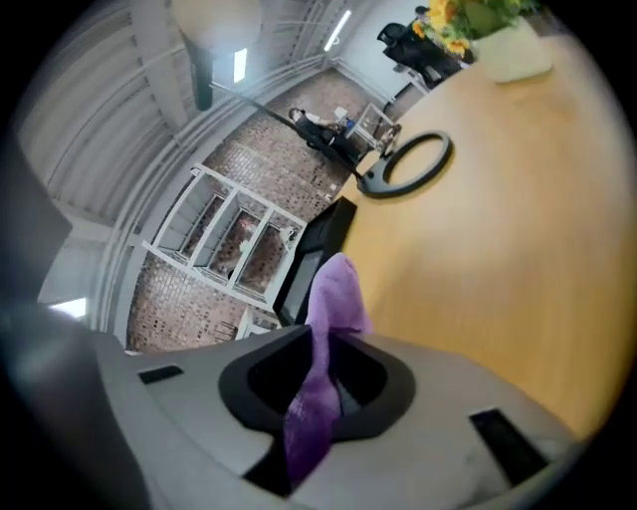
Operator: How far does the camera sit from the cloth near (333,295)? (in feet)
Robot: 0.3 feet.
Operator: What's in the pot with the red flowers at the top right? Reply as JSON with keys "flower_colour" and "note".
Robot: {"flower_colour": "yellow", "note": "the flowers at the top right are yellow, not red"}
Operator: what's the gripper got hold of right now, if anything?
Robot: a purple cloth
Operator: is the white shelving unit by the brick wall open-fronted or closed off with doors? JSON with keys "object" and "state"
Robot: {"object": "white shelving unit", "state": "open-fronted"}
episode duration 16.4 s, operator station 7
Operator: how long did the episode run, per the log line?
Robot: 16.4 s
